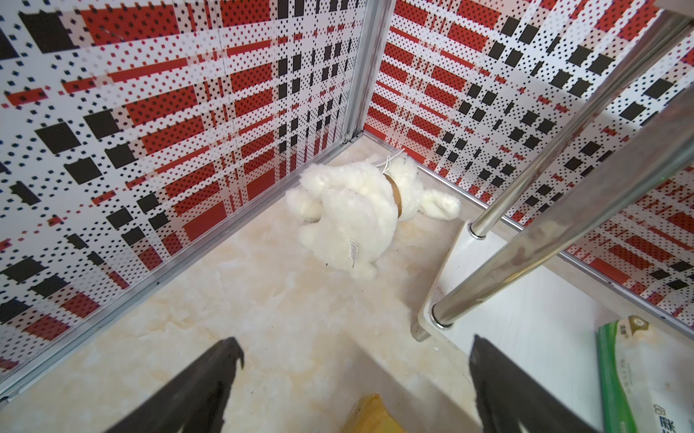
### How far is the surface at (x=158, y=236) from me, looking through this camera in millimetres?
334

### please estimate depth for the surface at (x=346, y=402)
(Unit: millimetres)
274

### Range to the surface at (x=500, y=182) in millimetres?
547

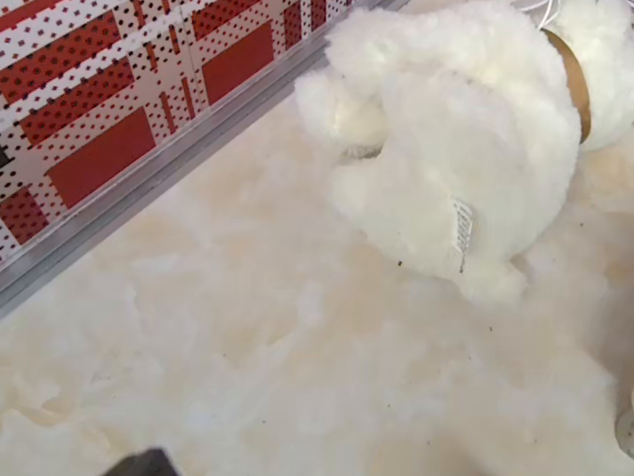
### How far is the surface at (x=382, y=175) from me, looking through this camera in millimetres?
323

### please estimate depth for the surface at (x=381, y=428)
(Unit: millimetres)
323

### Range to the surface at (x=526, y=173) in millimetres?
290

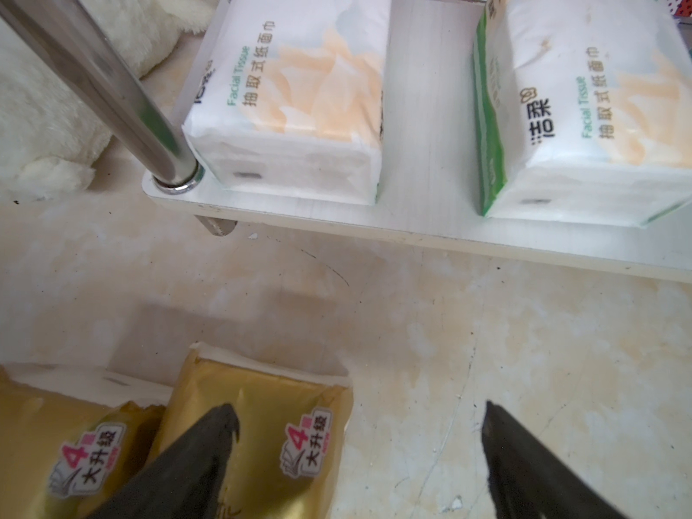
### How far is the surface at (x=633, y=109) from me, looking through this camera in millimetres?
121

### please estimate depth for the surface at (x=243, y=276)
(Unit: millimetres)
229

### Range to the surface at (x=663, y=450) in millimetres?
188

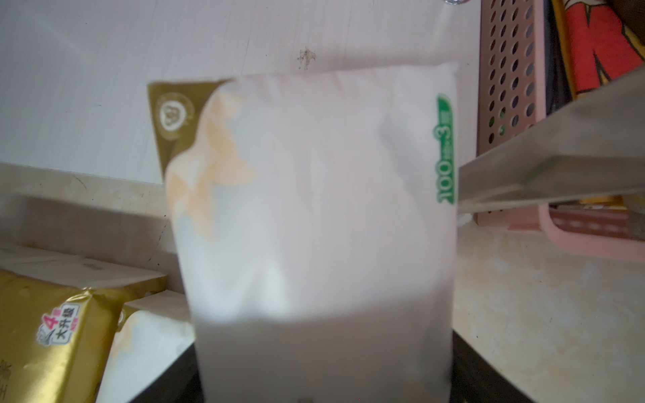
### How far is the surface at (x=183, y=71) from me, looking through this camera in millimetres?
180

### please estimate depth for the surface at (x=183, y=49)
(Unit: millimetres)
183

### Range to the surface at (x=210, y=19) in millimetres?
185

